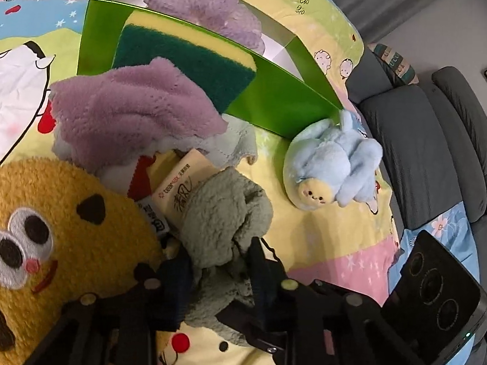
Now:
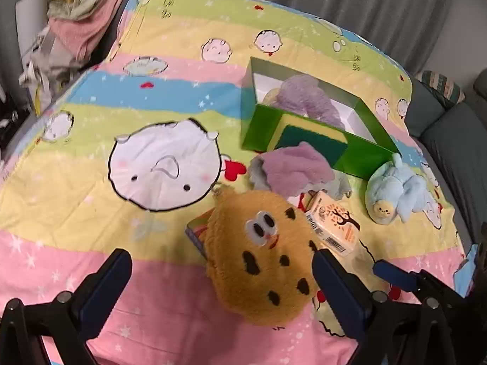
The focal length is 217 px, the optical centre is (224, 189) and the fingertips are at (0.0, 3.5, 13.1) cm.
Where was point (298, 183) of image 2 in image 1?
[132, 138]
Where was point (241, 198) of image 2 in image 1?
out of view
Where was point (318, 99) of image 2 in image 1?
out of view
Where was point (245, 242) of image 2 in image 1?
out of view
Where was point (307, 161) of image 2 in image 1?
[158, 94]
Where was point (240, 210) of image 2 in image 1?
out of view
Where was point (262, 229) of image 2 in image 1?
[20, 251]
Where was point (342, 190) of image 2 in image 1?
[240, 152]
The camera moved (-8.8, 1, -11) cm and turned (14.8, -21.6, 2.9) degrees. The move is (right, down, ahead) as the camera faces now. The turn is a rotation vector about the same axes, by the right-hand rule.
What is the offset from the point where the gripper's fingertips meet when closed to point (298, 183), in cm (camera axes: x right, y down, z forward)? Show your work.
Same point in image 1: (132, 138)
Lens distortion: too large to triangulate
Depth by eye ≈ 22.8 cm
Right of the camera ≈ 8.1 cm
Down from the camera ≈ -0.6 cm
From the fingertips = (right, down, depth) − fingertips = (8.1, -0.6, 22.8) − (0.0, 3.5, 13.1) = (8.1, -4.1, 9.7) cm
Would closing now pinch that exact spot? no
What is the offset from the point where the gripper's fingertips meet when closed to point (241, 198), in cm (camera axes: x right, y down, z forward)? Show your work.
Same point in image 1: out of view, so can't triangulate
Depth by eye ≈ 18.7 cm
Right of the camera = (x − centre x) × depth ÷ focal length = (241 − 224) × 18.7 ÷ 217 = 1.5 cm
Down from the camera = (y − centre y) × depth ÷ focal length = (198 − 189) × 18.7 ÷ 217 = 0.8 cm
From the fingertips = (right, down, depth) − fingertips = (1.5, 0.8, 18.7) − (0.0, 3.5, 13.1) = (1.5, -2.7, 5.6) cm
Would closing now pinch that exact spot? no
